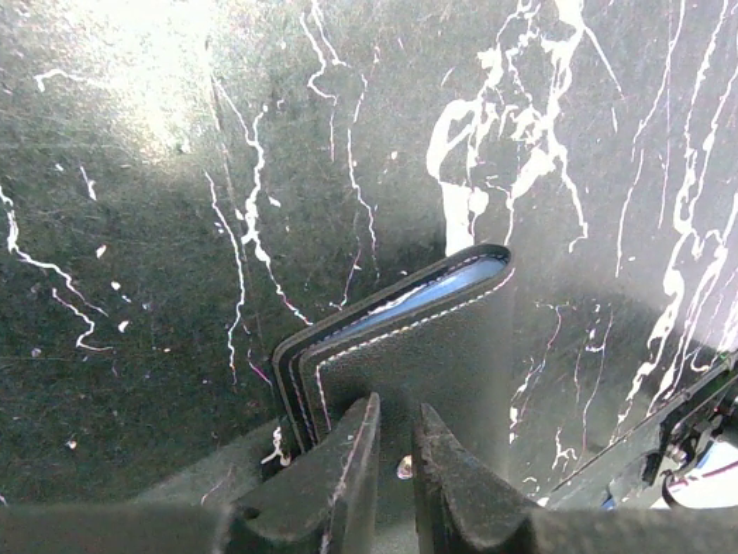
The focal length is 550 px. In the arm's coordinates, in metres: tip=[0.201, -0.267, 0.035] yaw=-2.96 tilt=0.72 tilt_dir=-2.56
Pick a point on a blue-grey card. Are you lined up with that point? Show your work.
Blue-grey card: pixel (445, 286)
Spot straight below the gripper: (385, 405)
Offset right in the picture ≈ 0.025 m
Offset up in the picture ≈ 0.026 m
Picture right, in the arm's axes = (cos(yaw), sin(yaw)) = (cos(-2.96), sin(-2.96)) = (-0.984, -0.181)
Picture up, in the arm's axes = (-sin(yaw), cos(yaw)) = (0.181, -0.984)
Move = offset right × picture right + offset up × picture up = 0.025 × (-0.984, -0.181) + 0.026 × (0.181, -0.984) = (-0.020, -0.030) m
Target = tip + move = (0.201, -0.267) + (-0.020, -0.030) = (0.181, -0.297) m
Length of the move = √((-0.020)² + (-0.030)²) = 0.036 m
Lined up (within 0.02 m)? 0.036 ≥ 0.02, so no
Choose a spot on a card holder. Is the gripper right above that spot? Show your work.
Card holder: pixel (417, 360)
Spot straight below the gripper: (385, 405)
Offset right in the picture ≈ 0.010 m
Offset up in the picture ≈ 0.011 m
Picture right, in the arm's axes = (cos(yaw), sin(yaw)) = (cos(-2.96), sin(-2.96)) = (-0.984, -0.181)
Picture up, in the arm's axes = (-sin(yaw), cos(yaw)) = (0.181, -0.984)
Move = offset right × picture right + offset up × picture up = 0.010 × (-0.984, -0.181) + 0.011 × (0.181, -0.984) = (-0.008, -0.013) m
Target = tip + move = (0.201, -0.267) + (-0.008, -0.013) = (0.193, -0.280) m
Length of the move = √((-0.008)² + (-0.013)²) = 0.015 m
Lined up (within 0.02 m)? 0.015 < 0.02, so yes
